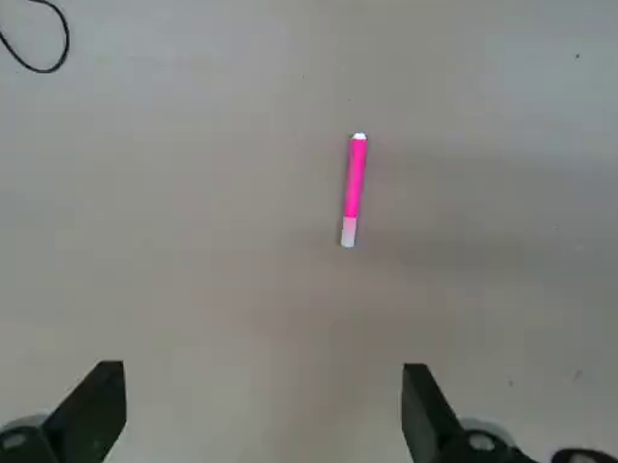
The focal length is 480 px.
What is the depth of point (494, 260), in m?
0.571
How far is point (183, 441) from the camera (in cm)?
64.7
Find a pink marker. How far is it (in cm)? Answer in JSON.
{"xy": [358, 143], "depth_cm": 53.0}
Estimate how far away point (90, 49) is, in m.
0.522
